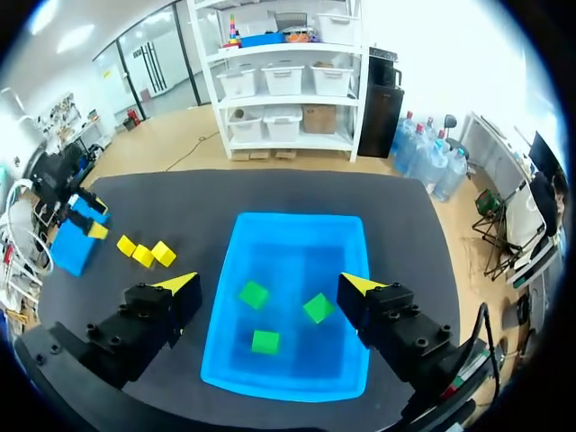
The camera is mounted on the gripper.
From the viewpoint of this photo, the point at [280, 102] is 47.4in away.
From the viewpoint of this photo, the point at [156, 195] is 16.5in away.
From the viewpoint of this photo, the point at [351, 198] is 13.9in away.
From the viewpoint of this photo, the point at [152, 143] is 86.2in away.
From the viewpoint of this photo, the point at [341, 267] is 10.4in away.
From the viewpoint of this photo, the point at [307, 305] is 8.2in away.
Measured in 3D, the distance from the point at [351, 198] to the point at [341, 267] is 5.8in.
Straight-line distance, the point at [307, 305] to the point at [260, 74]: 61.9in.
